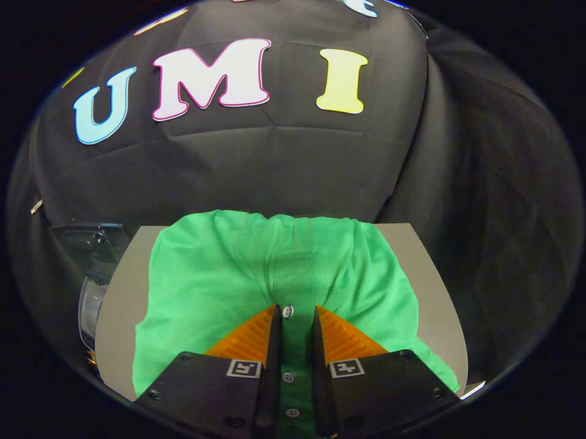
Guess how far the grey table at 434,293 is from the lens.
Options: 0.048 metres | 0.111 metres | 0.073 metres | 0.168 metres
0.168 metres
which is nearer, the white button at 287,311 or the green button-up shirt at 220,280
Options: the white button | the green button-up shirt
the white button
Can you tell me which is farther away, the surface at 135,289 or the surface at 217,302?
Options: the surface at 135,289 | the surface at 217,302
the surface at 135,289
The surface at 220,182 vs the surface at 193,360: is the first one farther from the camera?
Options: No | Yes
Yes
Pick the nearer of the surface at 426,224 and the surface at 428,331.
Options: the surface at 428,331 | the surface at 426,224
the surface at 428,331
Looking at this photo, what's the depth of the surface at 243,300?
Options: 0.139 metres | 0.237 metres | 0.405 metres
0.139 metres
